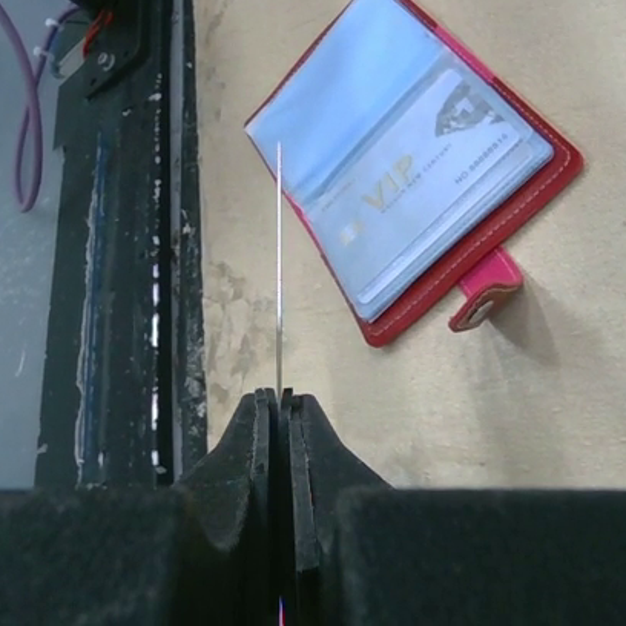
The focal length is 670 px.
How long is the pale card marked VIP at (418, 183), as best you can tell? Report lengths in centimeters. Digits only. 8.8
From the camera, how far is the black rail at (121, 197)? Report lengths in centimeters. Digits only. 43.5
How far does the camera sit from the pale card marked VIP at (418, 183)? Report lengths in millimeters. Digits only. 263
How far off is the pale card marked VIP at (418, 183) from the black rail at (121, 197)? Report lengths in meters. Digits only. 0.236
